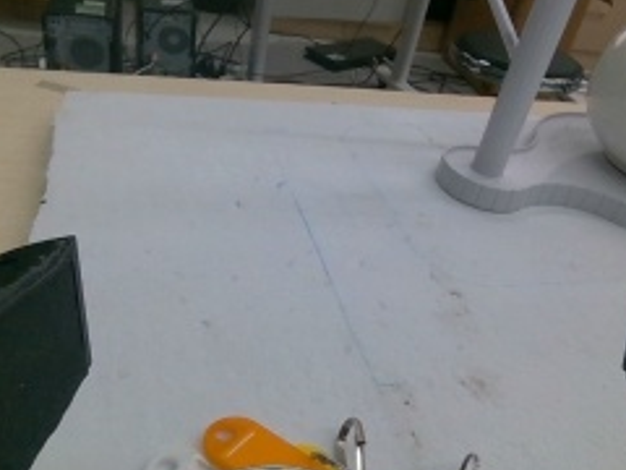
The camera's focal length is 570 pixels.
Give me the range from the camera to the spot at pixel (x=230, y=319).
24.0 cm
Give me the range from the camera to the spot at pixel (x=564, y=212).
36.5 cm
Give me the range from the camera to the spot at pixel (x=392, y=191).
34.9 cm
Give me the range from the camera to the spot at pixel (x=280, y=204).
31.5 cm
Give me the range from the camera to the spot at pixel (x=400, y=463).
20.0 cm
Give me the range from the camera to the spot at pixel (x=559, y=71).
132.7 cm
